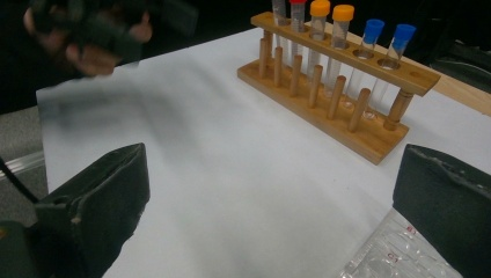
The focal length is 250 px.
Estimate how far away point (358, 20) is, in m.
1.423
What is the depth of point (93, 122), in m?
0.333
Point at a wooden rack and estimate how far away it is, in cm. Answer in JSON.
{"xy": [371, 136], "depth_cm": 28.8}
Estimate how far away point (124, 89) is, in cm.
38.3
